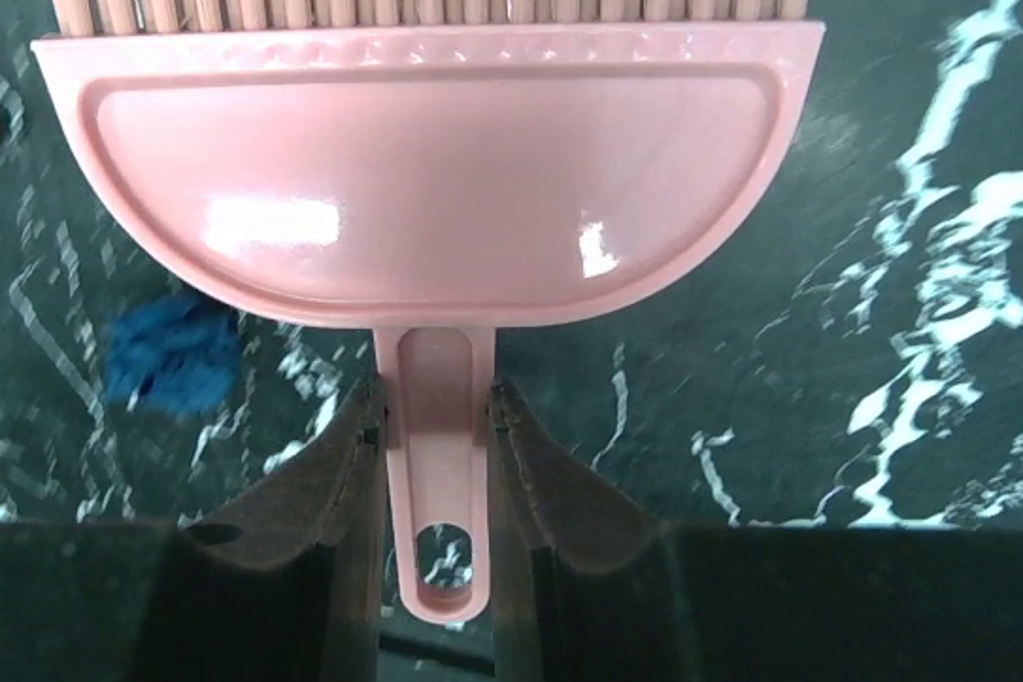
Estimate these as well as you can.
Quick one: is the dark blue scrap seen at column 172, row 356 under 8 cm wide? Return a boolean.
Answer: True
